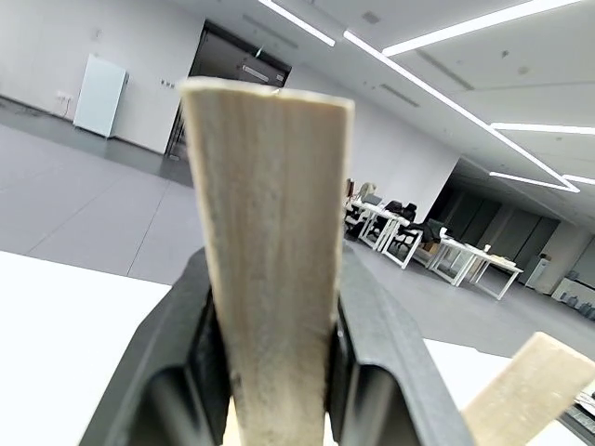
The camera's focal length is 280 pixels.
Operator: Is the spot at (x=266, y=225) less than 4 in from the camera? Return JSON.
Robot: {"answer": true}
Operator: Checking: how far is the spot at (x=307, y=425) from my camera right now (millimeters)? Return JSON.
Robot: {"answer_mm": 71}
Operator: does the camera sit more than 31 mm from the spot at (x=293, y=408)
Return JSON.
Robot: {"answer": true}
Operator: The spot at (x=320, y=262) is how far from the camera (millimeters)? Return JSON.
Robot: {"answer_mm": 59}
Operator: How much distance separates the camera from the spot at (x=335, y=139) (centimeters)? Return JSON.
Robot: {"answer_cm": 5.5}
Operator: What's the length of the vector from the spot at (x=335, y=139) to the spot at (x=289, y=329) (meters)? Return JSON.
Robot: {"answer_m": 0.041}
